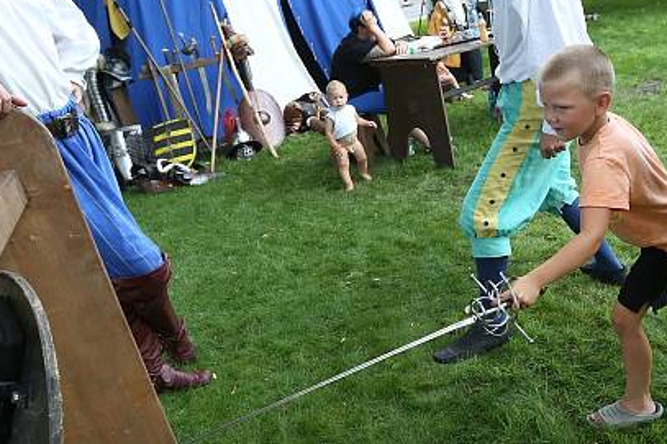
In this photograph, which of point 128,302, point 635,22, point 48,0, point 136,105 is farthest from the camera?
point 635,22

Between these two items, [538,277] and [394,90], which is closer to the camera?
[538,277]

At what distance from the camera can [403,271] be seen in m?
4.29

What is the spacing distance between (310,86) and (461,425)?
750 centimetres

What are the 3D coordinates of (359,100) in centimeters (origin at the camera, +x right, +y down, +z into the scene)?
(32, -135, 756)

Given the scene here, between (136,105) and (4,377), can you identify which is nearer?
(4,377)

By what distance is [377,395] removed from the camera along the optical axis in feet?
10.1

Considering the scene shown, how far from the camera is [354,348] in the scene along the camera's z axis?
3550 millimetres

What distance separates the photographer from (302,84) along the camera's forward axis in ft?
31.5

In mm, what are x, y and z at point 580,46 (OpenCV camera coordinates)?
(851, -605, 2217)

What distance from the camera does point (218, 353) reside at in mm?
3875

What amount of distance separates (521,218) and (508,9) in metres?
0.97

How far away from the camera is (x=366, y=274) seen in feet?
14.4

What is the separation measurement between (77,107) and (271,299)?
192 cm

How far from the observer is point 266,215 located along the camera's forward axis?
609 cm

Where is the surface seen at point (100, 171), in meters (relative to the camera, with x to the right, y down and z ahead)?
(-0.88, -0.20, 2.81)

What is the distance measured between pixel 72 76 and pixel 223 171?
5237mm

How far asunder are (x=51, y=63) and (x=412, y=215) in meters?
3.06

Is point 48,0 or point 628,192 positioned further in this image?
point 48,0

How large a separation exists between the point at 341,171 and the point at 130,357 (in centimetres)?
405

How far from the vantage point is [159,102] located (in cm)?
957

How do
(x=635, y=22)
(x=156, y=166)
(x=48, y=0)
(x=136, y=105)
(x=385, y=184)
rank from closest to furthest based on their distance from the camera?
(x=48, y=0) < (x=385, y=184) < (x=156, y=166) < (x=136, y=105) < (x=635, y=22)

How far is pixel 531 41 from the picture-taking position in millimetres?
2990
